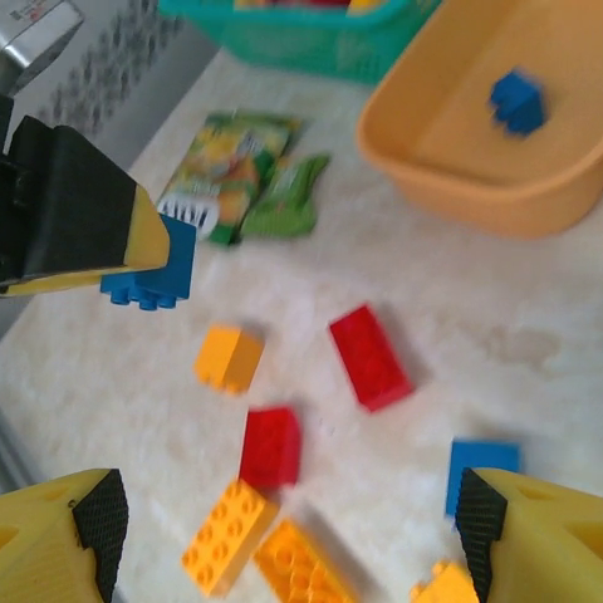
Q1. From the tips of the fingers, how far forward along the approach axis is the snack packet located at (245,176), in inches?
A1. 15.5in

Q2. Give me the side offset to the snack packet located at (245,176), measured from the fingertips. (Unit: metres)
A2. Left 0.040m

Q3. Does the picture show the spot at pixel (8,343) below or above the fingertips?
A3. Above

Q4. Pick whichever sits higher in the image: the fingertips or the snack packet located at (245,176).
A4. The snack packet located at (245,176)

